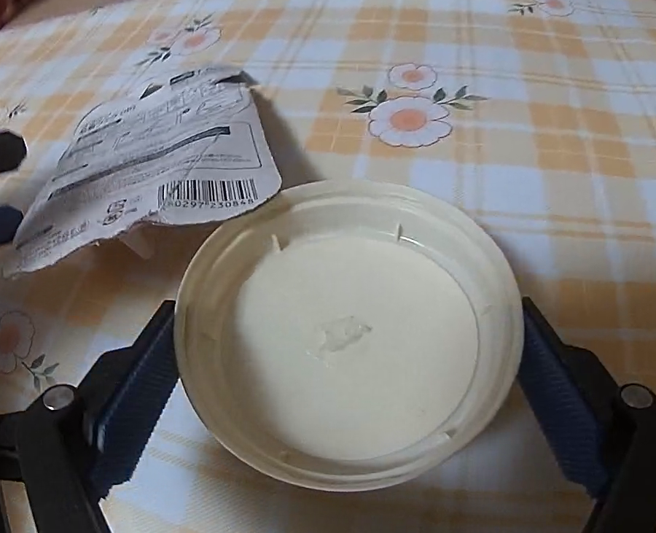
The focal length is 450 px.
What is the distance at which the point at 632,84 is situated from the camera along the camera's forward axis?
19.6 cm

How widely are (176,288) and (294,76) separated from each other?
0.456 ft

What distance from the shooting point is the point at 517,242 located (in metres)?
0.156

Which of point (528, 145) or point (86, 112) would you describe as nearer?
point (528, 145)

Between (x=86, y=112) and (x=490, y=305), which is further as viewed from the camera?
(x=86, y=112)

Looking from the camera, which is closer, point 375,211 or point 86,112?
point 375,211

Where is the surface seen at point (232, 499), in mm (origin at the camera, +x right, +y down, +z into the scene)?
(-29, 71, 120)

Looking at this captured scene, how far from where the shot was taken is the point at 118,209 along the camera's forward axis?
0.142m

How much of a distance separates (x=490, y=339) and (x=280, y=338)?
56mm

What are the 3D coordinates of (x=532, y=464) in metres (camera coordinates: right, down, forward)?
(0.058, 0.061, 0.113)

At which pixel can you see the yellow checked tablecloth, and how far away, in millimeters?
[603, 130], 181 millimeters

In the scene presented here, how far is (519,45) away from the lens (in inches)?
8.98

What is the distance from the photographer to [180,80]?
0.238m

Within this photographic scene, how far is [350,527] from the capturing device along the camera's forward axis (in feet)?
0.366

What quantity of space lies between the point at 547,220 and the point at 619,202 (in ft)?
0.122

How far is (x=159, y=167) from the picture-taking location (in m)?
0.163

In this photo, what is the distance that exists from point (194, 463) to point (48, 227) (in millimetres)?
96

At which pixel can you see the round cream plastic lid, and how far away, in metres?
[348,334], 0.122 metres

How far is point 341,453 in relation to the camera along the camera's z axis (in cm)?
10.3
